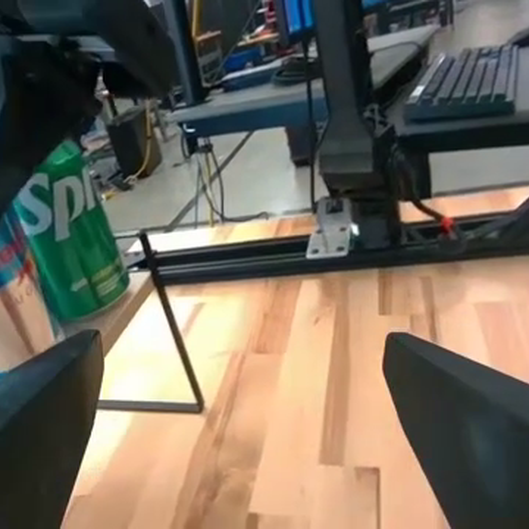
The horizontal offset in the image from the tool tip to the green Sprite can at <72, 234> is 9 centimeters left.
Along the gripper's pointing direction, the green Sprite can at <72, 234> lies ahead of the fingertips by 19 centimeters.
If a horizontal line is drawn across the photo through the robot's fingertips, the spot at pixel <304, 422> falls below it.
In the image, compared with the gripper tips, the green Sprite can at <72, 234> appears higher.
